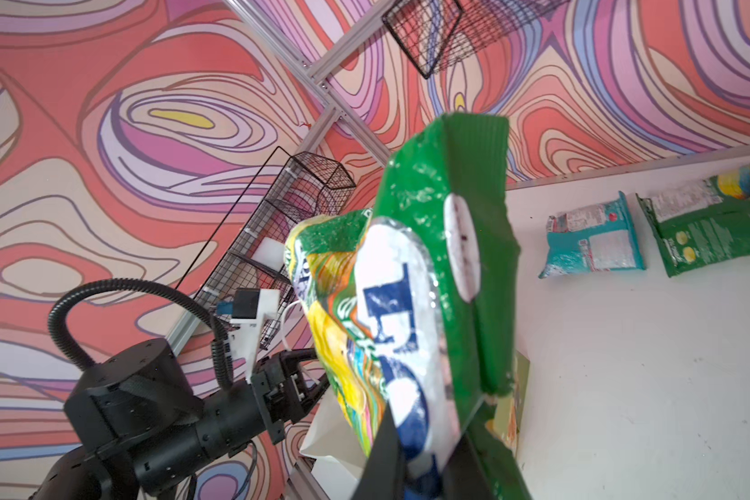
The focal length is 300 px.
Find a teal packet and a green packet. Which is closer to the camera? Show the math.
Teal packet: at (591, 233), depth ≈ 51.1 cm
Green packet: at (732, 215), depth ≈ 39.3 cm
Compare the depths: 39.3 < 51.1
Answer: green packet
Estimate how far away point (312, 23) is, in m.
0.658
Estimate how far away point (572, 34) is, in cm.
47.3
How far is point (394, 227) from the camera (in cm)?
6.7
